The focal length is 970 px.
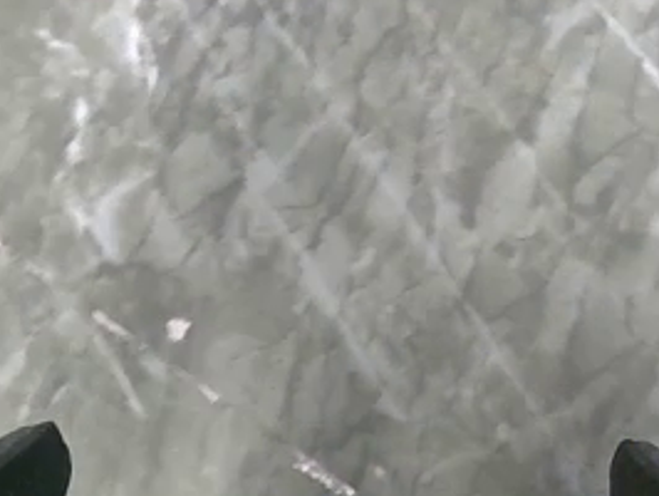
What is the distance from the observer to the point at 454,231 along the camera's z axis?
24.6 centimetres

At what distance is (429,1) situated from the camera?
267 mm

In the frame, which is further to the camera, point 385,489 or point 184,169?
point 184,169

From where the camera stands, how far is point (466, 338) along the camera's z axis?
9.35 inches

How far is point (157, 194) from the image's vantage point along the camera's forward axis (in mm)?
255

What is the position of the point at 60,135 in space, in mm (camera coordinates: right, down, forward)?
(-71, -29, 263)

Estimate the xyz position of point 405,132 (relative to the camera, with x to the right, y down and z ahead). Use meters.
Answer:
(0.020, -0.029, 0.256)

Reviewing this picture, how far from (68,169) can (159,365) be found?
59 millimetres

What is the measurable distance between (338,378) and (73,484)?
0.227 ft

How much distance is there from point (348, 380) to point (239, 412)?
1.09 inches

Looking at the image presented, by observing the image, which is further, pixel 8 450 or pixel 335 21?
pixel 335 21

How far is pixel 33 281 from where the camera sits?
251 millimetres

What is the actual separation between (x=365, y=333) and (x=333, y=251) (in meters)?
0.023

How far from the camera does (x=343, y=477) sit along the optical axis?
9.04 inches

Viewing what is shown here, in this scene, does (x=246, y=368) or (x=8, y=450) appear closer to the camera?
(x=8, y=450)

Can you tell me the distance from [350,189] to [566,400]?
76 millimetres

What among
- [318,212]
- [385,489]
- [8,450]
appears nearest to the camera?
[8,450]

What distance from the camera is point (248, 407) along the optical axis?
0.236m

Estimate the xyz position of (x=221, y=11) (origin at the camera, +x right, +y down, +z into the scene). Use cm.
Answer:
(-2.9, -6.3, 27.0)

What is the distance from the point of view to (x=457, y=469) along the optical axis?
8.98 inches

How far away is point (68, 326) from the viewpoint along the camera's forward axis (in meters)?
0.246

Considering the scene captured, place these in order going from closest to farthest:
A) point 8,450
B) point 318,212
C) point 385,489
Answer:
point 8,450 → point 385,489 → point 318,212
